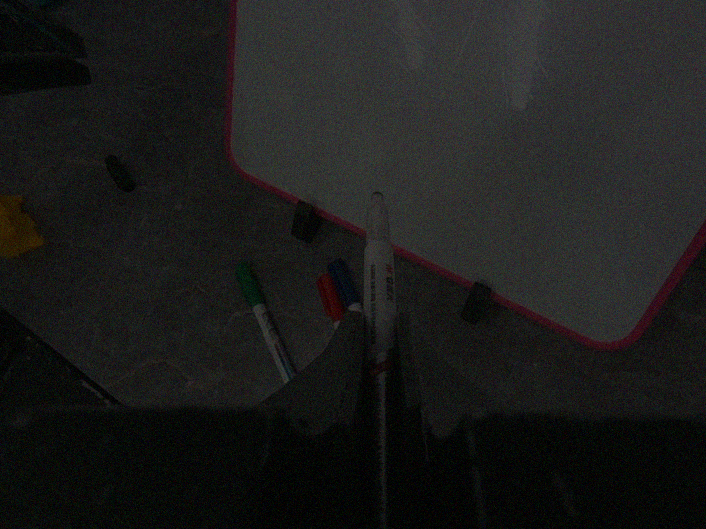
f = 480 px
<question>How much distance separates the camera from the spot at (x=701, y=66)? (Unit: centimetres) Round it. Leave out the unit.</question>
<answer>22</answer>
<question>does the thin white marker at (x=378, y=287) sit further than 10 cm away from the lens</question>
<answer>yep</answer>
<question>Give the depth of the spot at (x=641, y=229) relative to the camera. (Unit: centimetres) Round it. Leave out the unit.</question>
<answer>26</answer>
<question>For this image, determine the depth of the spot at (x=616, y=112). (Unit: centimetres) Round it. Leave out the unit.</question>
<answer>25</answer>
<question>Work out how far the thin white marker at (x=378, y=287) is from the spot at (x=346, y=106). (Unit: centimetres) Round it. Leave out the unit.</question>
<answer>22</answer>
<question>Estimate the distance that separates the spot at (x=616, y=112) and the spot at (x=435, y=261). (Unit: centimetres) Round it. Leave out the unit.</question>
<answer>15</answer>
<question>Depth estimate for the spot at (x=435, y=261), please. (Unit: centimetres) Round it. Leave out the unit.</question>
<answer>35</answer>
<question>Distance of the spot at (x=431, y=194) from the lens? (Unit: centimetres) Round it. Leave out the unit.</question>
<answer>33</answer>
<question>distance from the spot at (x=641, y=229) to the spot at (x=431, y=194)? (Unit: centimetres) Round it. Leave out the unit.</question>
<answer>13</answer>
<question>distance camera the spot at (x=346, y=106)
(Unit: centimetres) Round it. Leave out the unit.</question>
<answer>33</answer>
